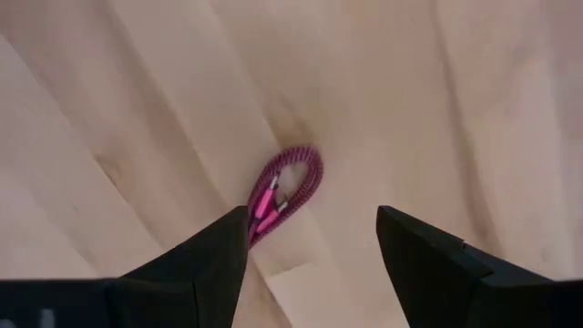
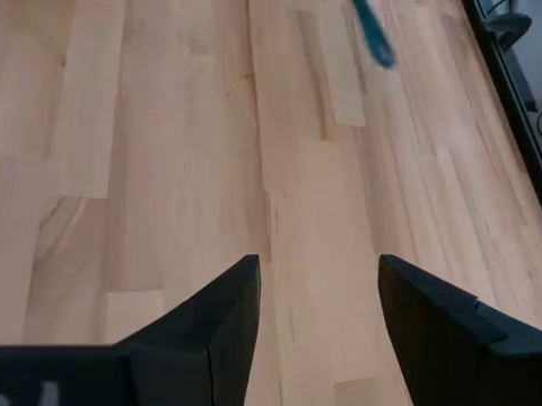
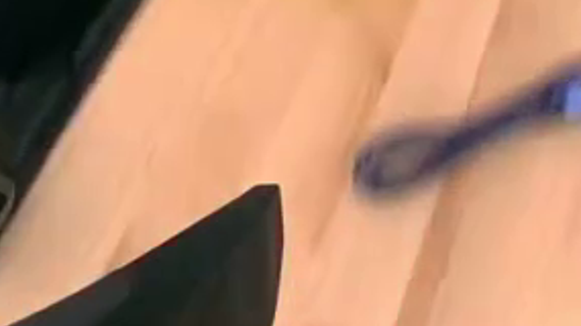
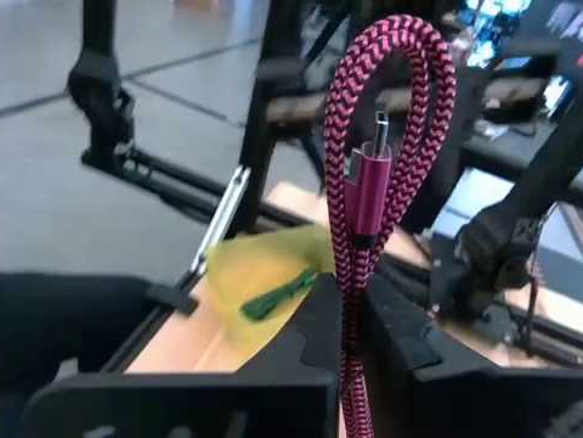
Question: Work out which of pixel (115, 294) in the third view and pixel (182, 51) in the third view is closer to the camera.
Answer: That would be pixel (115, 294) in the third view.

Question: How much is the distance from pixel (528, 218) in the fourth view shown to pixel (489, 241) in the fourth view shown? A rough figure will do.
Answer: Just about 55 millimeters.

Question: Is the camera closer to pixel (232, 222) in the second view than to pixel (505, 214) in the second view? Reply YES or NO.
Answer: YES.

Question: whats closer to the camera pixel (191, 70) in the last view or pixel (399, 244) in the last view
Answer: Pixel (399, 244) in the last view sits closer.

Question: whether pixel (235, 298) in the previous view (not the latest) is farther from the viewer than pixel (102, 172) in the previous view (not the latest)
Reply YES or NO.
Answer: NO.

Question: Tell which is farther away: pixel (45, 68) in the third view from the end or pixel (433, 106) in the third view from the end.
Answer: It would be pixel (433, 106) in the third view from the end.

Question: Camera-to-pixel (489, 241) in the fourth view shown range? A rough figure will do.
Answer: 492 millimeters.

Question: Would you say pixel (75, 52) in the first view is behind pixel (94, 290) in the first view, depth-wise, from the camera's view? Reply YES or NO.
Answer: YES.

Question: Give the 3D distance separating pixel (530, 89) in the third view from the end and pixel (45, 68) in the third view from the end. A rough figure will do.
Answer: 2677 millimeters

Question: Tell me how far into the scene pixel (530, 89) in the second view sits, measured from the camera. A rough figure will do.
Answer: Roughly 2193 millimeters.

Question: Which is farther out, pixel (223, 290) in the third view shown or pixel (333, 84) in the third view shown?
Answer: My answer is pixel (333, 84) in the third view shown.

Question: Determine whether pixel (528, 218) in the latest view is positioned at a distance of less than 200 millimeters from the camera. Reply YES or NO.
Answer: NO.

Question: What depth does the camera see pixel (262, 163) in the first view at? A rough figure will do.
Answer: Depth: 158 millimeters.

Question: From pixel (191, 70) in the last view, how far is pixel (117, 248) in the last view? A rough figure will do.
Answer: I'd say 2267 millimeters.

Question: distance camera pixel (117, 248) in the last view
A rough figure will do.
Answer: Around 1582 millimeters.

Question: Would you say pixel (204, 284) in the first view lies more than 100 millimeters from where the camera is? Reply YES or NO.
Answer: NO.

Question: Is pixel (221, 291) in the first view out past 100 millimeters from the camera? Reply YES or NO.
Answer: NO.

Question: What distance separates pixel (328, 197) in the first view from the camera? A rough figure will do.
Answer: 167 millimeters, roughly.

